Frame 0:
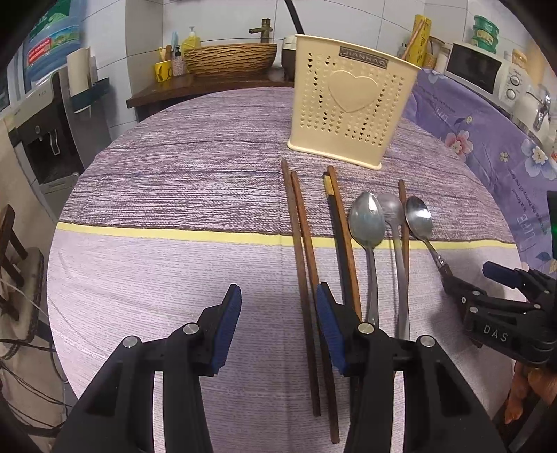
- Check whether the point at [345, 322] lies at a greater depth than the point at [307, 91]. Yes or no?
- no
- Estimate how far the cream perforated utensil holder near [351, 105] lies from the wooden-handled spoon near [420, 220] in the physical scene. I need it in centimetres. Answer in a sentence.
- The distance separating the wooden-handled spoon near [420, 220] and the cream perforated utensil holder near [351, 105] is roughly 14.7 cm.
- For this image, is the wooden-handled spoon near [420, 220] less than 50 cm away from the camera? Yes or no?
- yes
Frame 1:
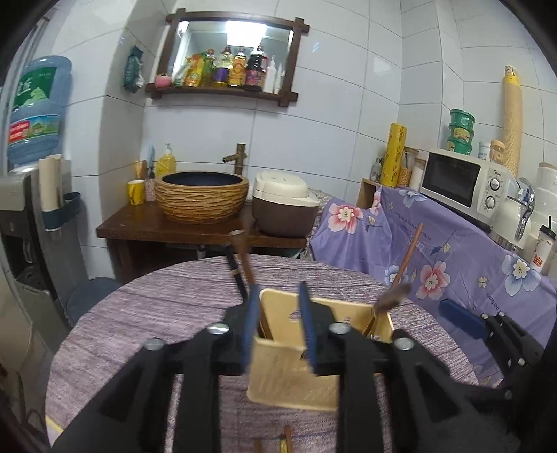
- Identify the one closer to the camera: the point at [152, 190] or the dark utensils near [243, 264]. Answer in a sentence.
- Of the point at [152, 190] and the dark utensils near [243, 264], the camera is closer to the dark utensils near [243, 264].
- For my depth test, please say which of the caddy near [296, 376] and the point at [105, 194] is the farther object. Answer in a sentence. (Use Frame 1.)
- Checking the caddy near [296, 376] against the point at [105, 194], the farther from the camera turns out to be the point at [105, 194].
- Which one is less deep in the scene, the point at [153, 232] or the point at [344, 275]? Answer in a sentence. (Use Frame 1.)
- Checking the point at [153, 232] against the point at [344, 275], the one with less depth is the point at [344, 275].
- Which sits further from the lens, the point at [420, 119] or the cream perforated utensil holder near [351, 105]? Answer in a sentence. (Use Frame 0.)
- Comparing how far the cream perforated utensil holder near [351, 105] and the point at [420, 119] are from the camera, the farther is the point at [420, 119].
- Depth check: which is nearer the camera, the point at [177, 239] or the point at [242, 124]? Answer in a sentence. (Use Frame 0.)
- Looking at the point at [177, 239] and the point at [242, 124], what sits nearer the lens is the point at [177, 239].
